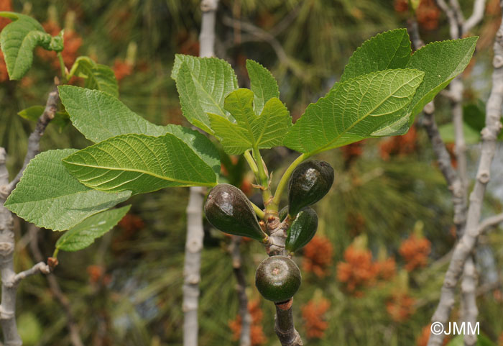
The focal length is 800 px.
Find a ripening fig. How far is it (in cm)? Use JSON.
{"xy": [232, 212], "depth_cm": 47.6}
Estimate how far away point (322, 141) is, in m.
0.481
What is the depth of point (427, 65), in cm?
48.0
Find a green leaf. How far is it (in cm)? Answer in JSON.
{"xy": [124, 121], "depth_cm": 51.9}
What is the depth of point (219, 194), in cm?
48.1
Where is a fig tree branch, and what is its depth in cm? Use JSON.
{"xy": [37, 135], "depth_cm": 58.9}
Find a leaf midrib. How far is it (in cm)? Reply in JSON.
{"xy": [141, 171], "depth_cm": 47.2}
